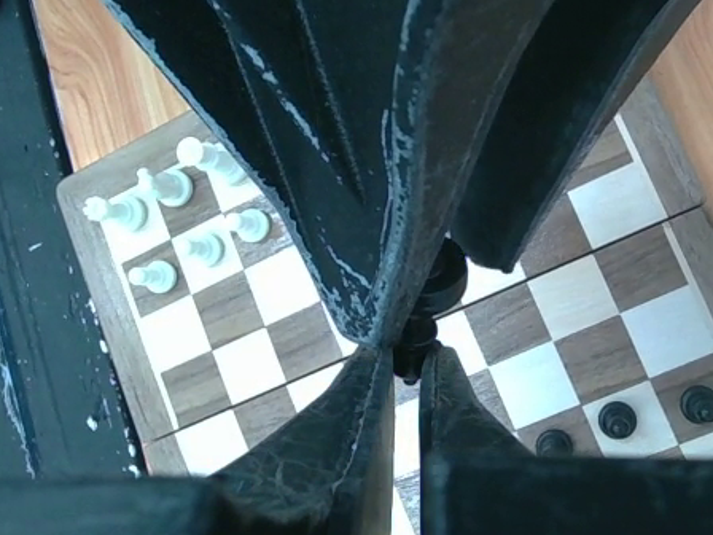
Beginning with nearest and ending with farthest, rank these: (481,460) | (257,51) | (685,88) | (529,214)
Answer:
(481,460) → (257,51) → (529,214) → (685,88)

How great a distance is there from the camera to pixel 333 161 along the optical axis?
0.10m

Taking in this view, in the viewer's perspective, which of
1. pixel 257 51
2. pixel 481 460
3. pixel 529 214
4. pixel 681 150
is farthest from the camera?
pixel 681 150

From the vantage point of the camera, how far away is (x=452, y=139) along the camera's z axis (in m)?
0.08

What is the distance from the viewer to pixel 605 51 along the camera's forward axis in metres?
0.09

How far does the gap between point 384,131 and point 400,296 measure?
3.2cm

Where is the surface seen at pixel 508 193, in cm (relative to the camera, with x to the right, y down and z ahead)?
(2.8, -1.4, 12.3)

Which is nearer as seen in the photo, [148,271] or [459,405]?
[459,405]

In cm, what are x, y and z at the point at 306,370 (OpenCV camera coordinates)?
(-2.2, 4.8, 32.5)

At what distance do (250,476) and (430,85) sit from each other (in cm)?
5.0

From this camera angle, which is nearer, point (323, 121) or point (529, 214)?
point (323, 121)

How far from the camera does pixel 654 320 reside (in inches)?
10.77

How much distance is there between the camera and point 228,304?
0.34 metres

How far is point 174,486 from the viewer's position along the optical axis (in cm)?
3.5

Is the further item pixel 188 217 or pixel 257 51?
pixel 188 217

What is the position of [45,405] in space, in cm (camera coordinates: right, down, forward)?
(-17.3, 7.7, 40.5)

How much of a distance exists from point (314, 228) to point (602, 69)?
5.2 cm

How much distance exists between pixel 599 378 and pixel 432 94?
245 millimetres

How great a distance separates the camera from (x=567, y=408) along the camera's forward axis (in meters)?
0.28

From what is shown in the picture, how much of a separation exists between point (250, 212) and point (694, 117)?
0.690 ft

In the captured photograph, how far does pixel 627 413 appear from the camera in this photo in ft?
0.89

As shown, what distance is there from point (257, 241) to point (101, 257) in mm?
89

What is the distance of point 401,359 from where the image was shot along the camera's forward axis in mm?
131
